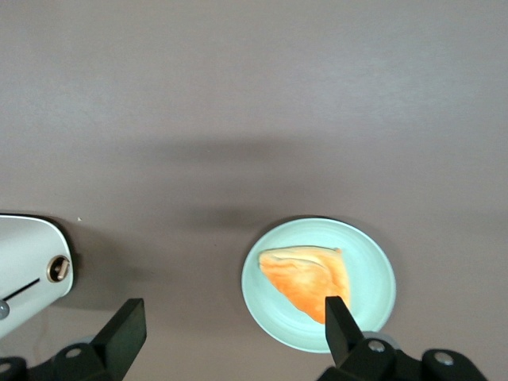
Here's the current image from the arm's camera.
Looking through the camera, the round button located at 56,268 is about 441 millimeters away.
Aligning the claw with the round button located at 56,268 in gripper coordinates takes 284 millimeters left and 96 millimeters down.
